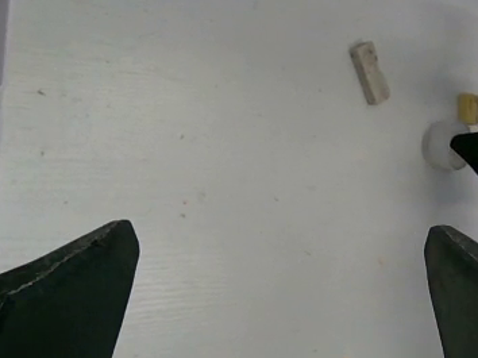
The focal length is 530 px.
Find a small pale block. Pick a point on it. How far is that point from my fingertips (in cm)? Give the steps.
Where the fingertips would meet: pixel (278, 235), depth ≈ 14.9 cm
Small pale block: pixel (363, 52), depth ≈ 46.3 cm
Ahead = object depth − fingertip depth = 46.3 − 14.9 = 31.4 cm
Right of the fingertips ≈ 6.3 cm
Down from the fingertips ≈ -12.4 cm
Distance = √(ahead² + right² + down²) = √(31.4² + 6.3² + (-12.4)²) = 34.3 cm
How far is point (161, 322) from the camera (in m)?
0.370
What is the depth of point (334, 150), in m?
0.461
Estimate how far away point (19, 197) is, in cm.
31.0
